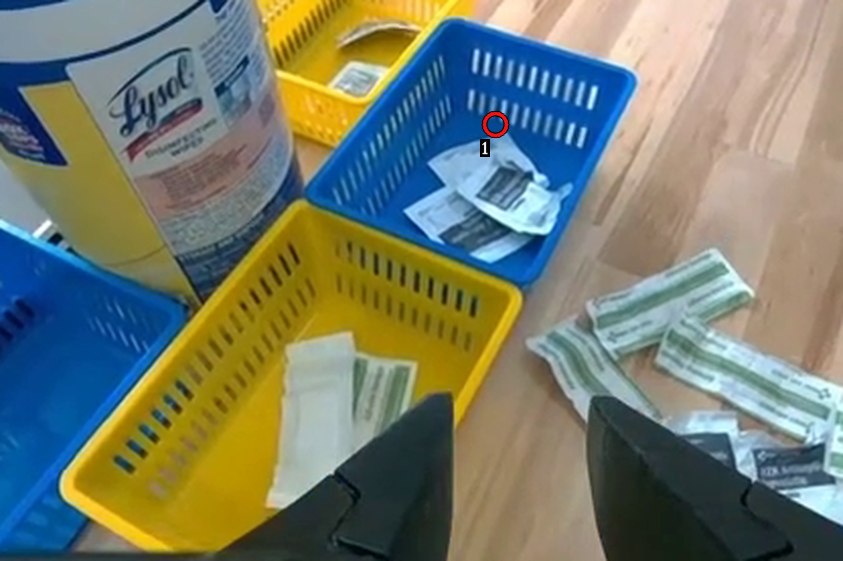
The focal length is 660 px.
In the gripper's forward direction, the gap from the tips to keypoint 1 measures thirty-two centimetres.
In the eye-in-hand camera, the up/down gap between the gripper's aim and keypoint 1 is three centimetres up.
